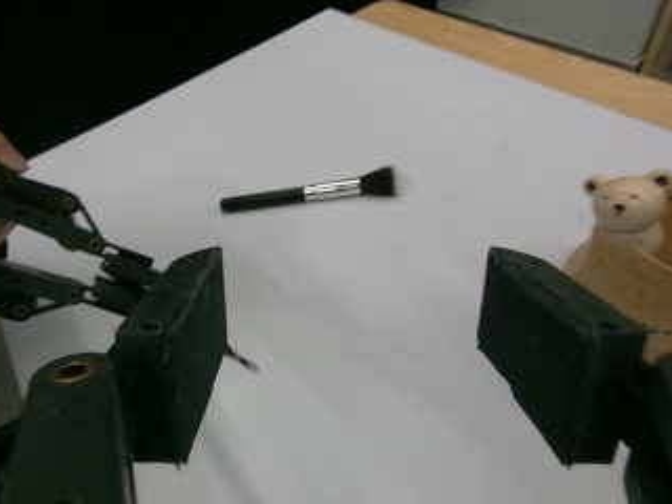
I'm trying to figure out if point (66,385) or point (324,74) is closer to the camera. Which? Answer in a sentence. Point (66,385) is closer.
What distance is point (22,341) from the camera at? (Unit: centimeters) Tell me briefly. Approximately 31.8 centimeters.
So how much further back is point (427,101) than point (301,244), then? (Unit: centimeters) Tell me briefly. Roughly 9.7 centimeters.
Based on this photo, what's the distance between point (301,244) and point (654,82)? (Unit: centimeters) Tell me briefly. Around 37.7 centimeters.
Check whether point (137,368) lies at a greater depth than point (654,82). no
